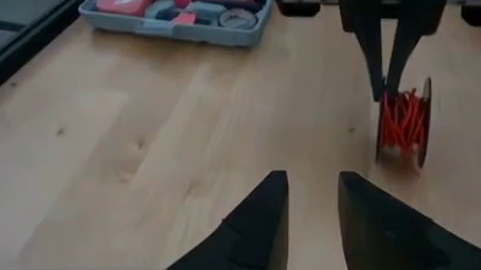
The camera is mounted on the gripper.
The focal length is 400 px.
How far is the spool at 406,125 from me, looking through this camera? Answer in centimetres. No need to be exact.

27

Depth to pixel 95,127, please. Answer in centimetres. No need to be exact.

34

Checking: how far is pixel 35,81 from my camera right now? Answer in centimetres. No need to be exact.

39

